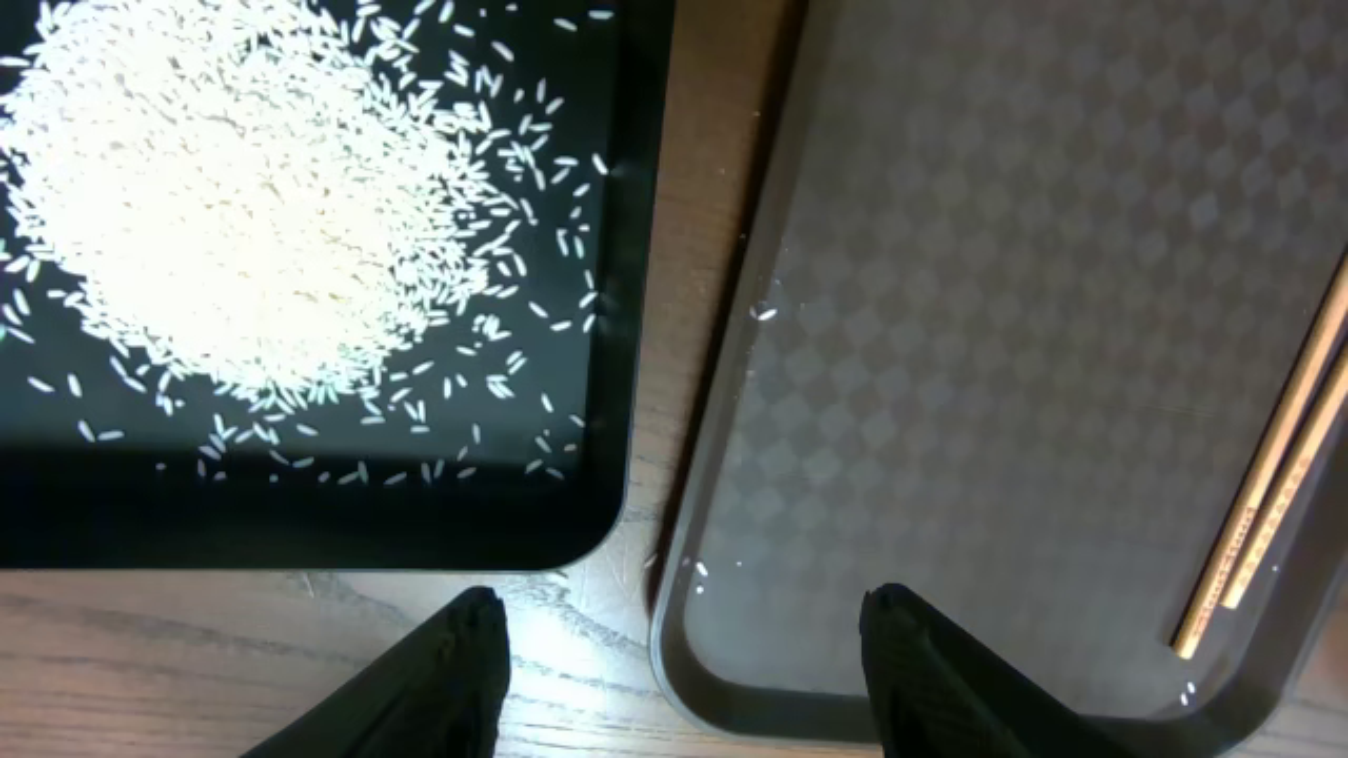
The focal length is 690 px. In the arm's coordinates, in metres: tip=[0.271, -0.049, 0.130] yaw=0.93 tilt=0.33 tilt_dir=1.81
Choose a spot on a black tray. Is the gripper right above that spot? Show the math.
Black tray: at (995, 396)
Where the gripper would land: (587, 399)
Gap right in the picture ~ 0.152 m
Gap up in the picture ~ -0.005 m
Picture right, in the arm's axes = (cos(yaw), sin(yaw)) = (cos(0.93), sin(0.93)) = (0.598, 0.802)
Picture up, in the arm's axes = (-sin(yaw), cos(yaw)) = (-0.802, 0.598)
Move = gap right * picture right + gap up * picture up = 0.152 * (0.598, 0.802) + (-0.005) * (-0.802, 0.598) = (0.095, 0.119) m
Target = tip + move = (0.271, -0.049) + (0.095, 0.119) = (0.366, 0.070) m
Distance to move = sqrt(0.095**2 + 0.119**2) = 0.152 m
Lined up (within 0.02 m)? 0.152 >= 0.02, so no
